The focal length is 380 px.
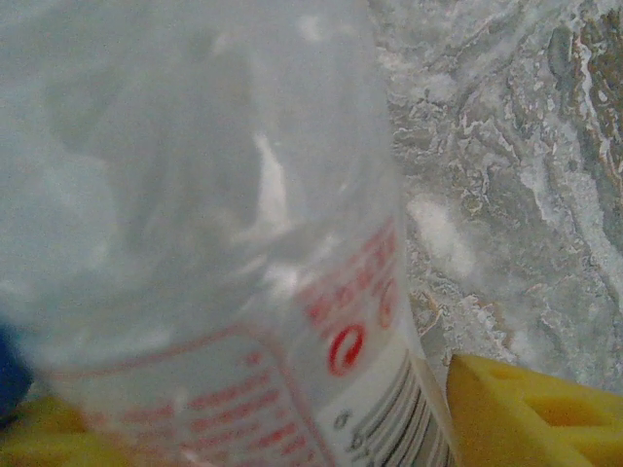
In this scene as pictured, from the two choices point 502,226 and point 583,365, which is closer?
point 502,226

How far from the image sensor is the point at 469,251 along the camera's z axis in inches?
4.80

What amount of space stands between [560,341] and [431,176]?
0.089 meters

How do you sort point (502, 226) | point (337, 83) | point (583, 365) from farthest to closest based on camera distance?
point (583, 365) > point (502, 226) > point (337, 83)

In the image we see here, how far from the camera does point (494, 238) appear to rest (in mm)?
125

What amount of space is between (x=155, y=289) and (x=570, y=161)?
0.450 feet

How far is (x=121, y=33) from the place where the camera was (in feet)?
0.243

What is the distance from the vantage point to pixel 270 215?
0.077 m

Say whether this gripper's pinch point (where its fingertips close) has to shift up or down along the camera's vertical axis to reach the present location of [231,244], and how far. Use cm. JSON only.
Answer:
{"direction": "up", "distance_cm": 3.3}

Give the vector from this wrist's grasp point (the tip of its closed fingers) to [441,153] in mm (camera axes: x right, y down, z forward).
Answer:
(35, -59, 19)

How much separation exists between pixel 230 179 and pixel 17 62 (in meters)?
0.045

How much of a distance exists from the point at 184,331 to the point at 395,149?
0.073 m

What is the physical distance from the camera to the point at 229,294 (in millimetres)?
69

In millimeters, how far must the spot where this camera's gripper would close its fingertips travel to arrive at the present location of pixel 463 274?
59

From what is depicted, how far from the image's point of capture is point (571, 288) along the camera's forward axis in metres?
0.142

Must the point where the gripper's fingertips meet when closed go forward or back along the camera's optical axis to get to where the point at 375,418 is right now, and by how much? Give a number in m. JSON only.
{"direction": "back", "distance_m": 0.030}

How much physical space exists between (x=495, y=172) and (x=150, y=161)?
0.101m

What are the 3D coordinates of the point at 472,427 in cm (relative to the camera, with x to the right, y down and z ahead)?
(3.2, 4.0, 7.8)

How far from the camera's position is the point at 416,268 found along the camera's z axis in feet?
0.380

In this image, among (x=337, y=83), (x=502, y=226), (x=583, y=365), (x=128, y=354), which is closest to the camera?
(x=128, y=354)

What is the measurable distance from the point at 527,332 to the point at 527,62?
92 millimetres

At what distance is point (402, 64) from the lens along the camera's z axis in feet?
0.338

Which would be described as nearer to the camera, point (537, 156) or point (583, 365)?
point (537, 156)

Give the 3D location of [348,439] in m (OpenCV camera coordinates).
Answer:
(0.005, 0.033, 0.061)

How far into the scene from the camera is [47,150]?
0.226 ft

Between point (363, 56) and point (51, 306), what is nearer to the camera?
point (51, 306)

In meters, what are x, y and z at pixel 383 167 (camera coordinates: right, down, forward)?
(0.018, -0.018, 0.103)
